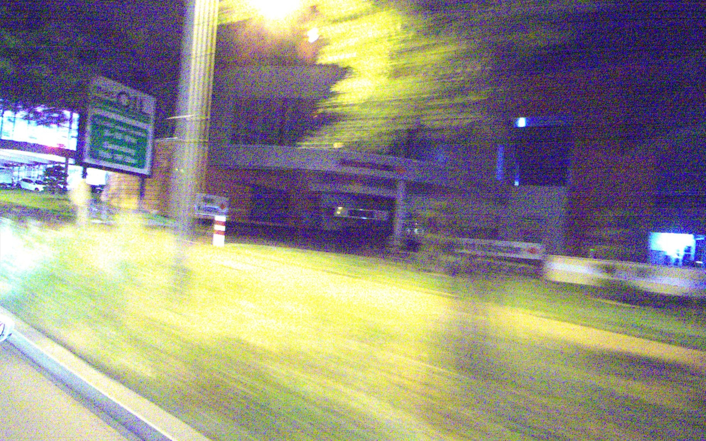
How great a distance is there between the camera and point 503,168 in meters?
32.6

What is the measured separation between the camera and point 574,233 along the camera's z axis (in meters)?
33.9

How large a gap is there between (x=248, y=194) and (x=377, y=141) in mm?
28319

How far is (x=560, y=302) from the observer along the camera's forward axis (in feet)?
27.2

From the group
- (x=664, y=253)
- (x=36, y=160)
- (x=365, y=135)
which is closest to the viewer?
(x=365, y=135)

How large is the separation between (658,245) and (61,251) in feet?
255

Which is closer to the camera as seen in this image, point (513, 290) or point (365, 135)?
point (365, 135)

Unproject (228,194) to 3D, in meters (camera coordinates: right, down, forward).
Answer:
(-9.87, -2.68, 28.36)

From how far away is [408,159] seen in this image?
2558cm

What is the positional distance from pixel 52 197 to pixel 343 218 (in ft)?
91.5

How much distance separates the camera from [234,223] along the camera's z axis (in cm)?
2907

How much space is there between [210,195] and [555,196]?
31044 millimetres

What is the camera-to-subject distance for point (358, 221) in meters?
40.8

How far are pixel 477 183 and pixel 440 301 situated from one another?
4902mm

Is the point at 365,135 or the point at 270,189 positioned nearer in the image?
the point at 365,135

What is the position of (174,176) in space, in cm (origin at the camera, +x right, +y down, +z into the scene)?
(-1200, -343, 2410)

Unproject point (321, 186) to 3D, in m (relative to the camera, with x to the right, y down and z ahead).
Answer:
(-3.38, -4.35, 37.60)

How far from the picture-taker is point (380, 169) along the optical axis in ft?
81.9

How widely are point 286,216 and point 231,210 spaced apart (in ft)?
22.8

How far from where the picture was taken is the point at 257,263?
9.87m

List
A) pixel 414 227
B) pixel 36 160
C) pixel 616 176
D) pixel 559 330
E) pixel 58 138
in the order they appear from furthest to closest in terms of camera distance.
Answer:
pixel 36 160
pixel 58 138
pixel 414 227
pixel 616 176
pixel 559 330

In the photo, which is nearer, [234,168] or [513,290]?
[513,290]

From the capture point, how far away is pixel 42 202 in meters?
24.0
